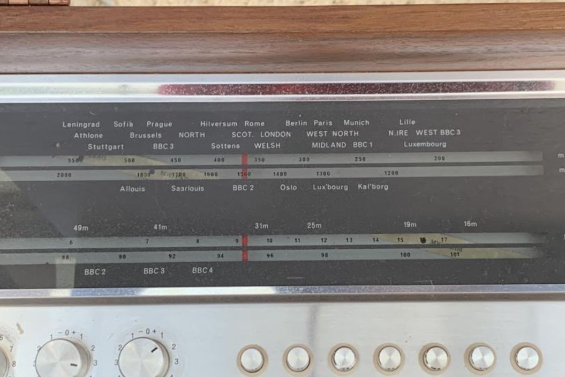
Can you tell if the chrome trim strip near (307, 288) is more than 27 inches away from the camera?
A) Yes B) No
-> B
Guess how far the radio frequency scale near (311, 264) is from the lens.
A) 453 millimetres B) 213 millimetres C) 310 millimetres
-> A
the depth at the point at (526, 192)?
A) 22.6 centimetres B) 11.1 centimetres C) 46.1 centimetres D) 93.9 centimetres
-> C
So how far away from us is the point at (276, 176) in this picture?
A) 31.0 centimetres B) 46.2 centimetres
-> B
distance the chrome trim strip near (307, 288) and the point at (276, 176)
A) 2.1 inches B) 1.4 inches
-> A
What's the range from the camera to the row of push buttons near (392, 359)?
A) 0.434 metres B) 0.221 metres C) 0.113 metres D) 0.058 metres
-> A
